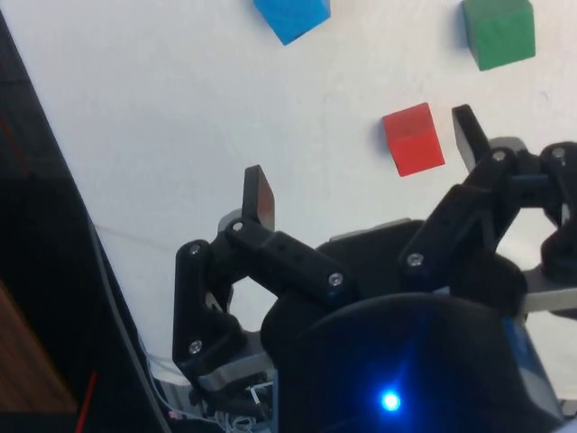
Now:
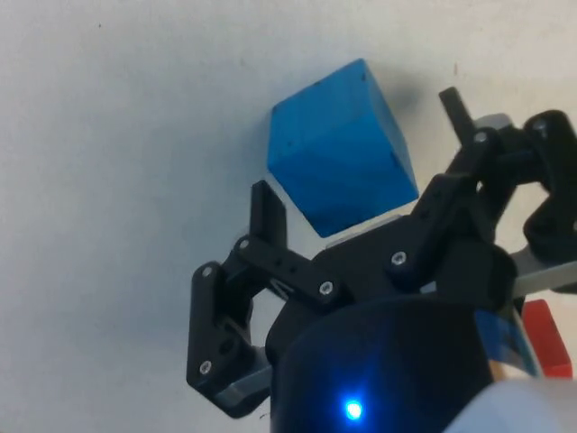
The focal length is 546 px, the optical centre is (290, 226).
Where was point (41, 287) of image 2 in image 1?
[129, 109]
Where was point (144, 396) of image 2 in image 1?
[191, 195]
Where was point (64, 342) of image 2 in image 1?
[141, 152]
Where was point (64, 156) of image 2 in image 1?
[145, 16]
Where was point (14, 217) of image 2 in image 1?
[116, 59]
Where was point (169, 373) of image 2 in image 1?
[206, 174]
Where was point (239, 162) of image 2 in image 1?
[240, 15]
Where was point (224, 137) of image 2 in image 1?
out of view
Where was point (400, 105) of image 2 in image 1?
out of view
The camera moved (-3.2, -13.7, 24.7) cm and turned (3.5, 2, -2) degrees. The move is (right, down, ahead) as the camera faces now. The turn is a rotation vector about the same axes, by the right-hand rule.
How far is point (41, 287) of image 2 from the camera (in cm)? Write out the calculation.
Same point in image 1: (129, 109)
Lens distortion: small
With the camera's turn undone = (129, 109) rotated by (-3.5, -2, 2) degrees = (114, 137)
Shift in y = 137 - 287 = -150 px
Pixels from centre = 137 - 226 = -89 px
Depth = (focal length * move down - pixels from centre * move ahead) / shift = (546 * (-13.7) - (-89) * 24.7) / (-150) = (-7480.2 - (-2198.3)) / (-150) = -5281.9 / (-150) = 35.2 cm
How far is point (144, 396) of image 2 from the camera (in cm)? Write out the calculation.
Same point in image 1: (191, 195)
Lens distortion: small
With the camera's turn undone = (191, 195) rotated by (-3.5, -2, 2) degrees = (172, 224)
Shift in y = 224 - 396 = -172 px
Pixels from centre = 224 - 226 = -2 px
Depth = (focal length * move down - pixels from centre * move ahead) / shift = (546 * (-13.7) - (-2) * 24.7) / (-172) = (-7480.2 - (-49.4)) / (-172) = -7430.8 / (-172) = 43.2 cm
